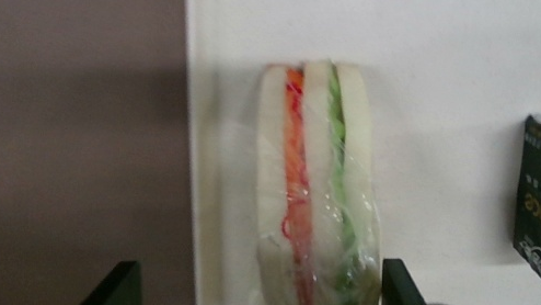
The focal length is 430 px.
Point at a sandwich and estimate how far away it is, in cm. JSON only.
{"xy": [317, 215], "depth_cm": 15.2}
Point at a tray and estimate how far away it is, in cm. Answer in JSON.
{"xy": [478, 25], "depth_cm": 21.5}
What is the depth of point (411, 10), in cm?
21.4
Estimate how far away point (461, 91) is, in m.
0.221
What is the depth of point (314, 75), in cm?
18.9
